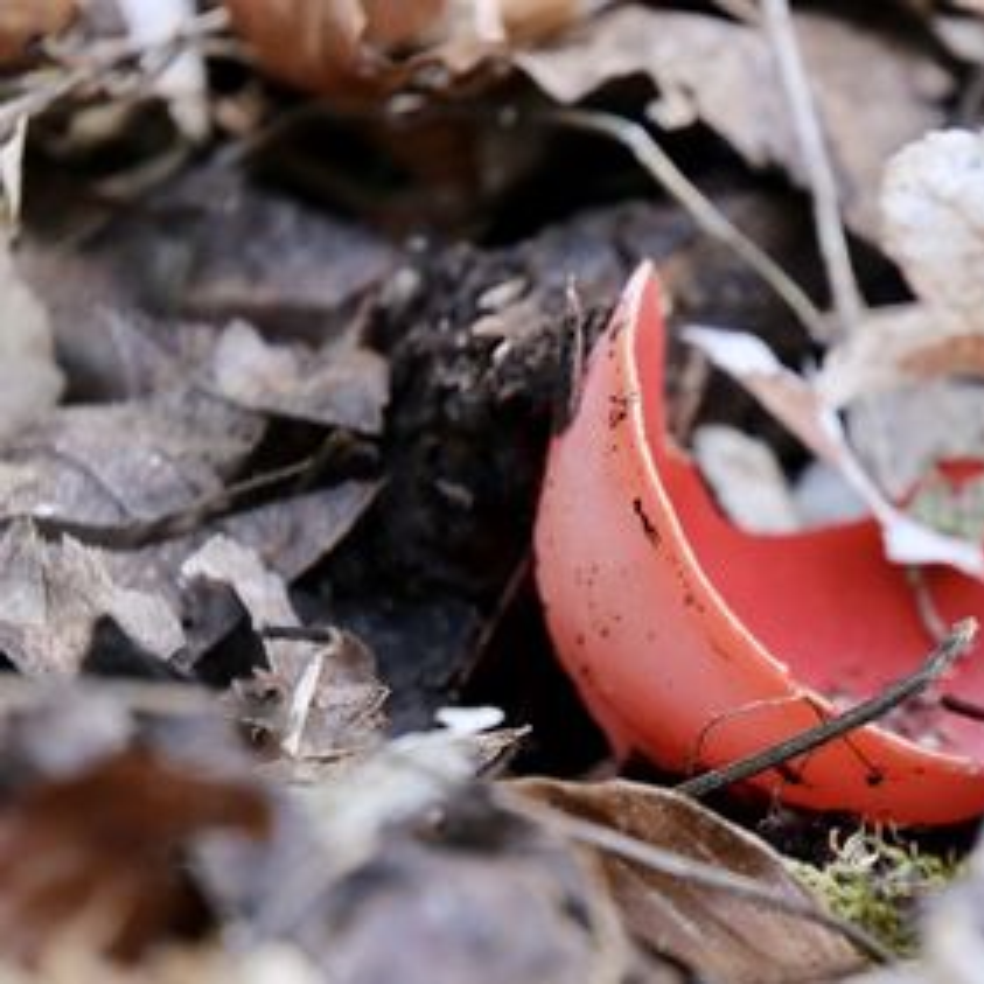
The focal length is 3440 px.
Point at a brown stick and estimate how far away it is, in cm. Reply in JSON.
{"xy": [845, 719], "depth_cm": 21.1}
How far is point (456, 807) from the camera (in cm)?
18.3
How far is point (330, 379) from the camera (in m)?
0.26
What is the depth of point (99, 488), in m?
0.25
